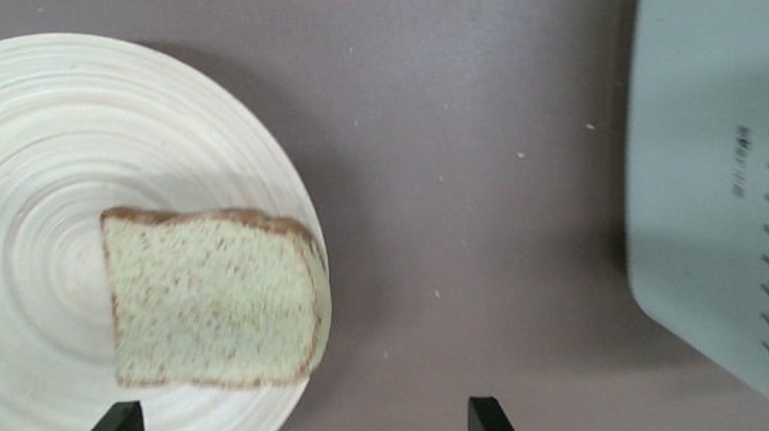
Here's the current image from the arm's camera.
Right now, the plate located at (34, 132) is 0.281 meters from the gripper tips.
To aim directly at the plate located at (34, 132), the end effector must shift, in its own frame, up.
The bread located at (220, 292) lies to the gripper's left.
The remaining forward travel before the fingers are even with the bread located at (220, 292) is 0.175 meters.
